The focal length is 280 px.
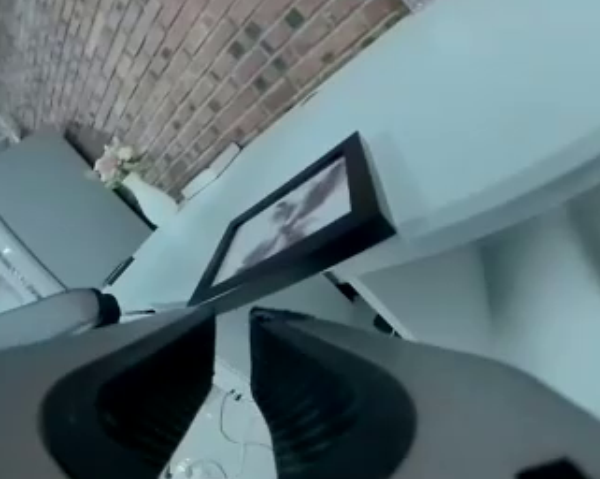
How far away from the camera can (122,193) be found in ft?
4.086

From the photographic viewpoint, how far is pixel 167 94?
2.572ft

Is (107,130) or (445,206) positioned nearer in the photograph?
(445,206)

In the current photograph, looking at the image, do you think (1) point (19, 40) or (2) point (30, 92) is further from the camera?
(2) point (30, 92)

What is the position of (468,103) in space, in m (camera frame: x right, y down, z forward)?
(0.116, -0.081, 0.166)

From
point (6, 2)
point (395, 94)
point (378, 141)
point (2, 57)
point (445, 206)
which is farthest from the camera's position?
point (2, 57)

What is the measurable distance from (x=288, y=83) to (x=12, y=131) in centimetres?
186.7

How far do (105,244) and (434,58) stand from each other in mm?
1341

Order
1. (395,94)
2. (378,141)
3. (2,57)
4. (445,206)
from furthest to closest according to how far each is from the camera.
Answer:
1. (2,57)
2. (395,94)
3. (378,141)
4. (445,206)

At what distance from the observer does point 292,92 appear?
700 millimetres

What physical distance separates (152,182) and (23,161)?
634 mm

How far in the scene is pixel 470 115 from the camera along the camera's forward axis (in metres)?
0.159

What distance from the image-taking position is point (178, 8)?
21.98 inches

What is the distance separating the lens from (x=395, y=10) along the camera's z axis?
499 mm

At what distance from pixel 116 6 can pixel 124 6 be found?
3.7cm

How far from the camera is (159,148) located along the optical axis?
3.209 ft

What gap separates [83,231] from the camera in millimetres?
1018

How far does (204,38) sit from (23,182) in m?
1.032

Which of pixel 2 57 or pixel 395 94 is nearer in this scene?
pixel 395 94

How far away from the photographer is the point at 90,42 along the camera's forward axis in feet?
2.187

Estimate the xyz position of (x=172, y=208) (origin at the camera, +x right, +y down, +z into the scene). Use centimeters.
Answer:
(-40.7, -8.8, 84.3)

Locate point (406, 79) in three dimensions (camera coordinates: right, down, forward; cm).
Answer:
(12.2, -16.1, 26.7)

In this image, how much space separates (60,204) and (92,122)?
0.417 meters
